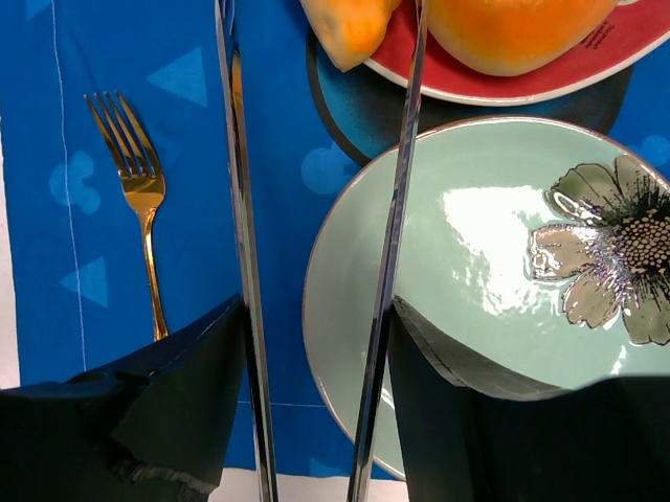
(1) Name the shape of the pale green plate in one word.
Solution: Round
(2) The point at (331, 18) and the pale green flowered plate seen at (492, 261): which is further from the camera?
Solution: pale green flowered plate seen at (492, 261)
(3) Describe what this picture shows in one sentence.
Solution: A gripper with two thin metal fingers is held over a blue patterned cloth with a gold fork, a pale green plate decorated with a flower, and a red dish holding orange-yellow items.
(4) What's the range from the camera to the point at (223, 17), in cm?
Solution: 21.7
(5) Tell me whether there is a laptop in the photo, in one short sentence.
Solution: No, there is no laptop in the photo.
(6) is the point at (85, 45) further away than 37 centimetres from cam
Solution: No.
(7) Between the point at (528, 387) and the point at (447, 179), which is at greater depth?
Solution: point at (447, 179)
